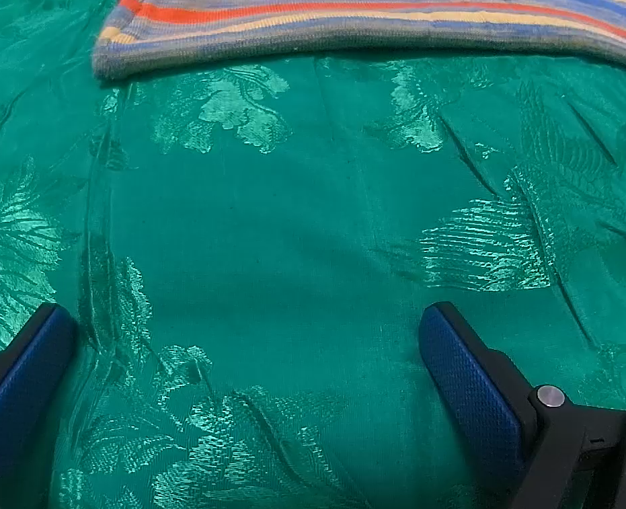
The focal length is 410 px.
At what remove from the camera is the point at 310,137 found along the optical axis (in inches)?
5.01

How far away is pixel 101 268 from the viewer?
102mm

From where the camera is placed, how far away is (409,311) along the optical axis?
10.0 cm

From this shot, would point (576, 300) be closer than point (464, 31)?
Yes

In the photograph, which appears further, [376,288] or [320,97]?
[320,97]

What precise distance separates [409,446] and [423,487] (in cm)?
1.1

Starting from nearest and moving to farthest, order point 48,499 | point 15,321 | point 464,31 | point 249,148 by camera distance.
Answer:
point 48,499, point 15,321, point 249,148, point 464,31

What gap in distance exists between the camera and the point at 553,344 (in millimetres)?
93

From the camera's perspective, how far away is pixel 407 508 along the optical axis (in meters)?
0.077

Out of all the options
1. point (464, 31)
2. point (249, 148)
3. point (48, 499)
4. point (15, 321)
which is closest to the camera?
point (48, 499)

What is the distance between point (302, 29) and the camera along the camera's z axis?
0.475 ft

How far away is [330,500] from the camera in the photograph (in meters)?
0.078

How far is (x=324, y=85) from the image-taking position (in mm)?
141

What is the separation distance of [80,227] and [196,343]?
51 millimetres

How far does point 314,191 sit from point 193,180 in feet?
0.117

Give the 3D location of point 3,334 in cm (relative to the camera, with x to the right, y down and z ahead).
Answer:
(-8.3, 2.6, 8.9)

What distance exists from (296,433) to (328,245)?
0.048 meters

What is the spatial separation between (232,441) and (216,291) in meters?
0.037

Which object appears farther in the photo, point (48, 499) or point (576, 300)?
point (576, 300)

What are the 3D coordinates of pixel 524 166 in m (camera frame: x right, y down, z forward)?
(0.072, -0.026, 0.123)

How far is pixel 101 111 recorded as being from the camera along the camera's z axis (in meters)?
0.133

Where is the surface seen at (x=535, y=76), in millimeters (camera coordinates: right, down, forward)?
(98, -69, 147)
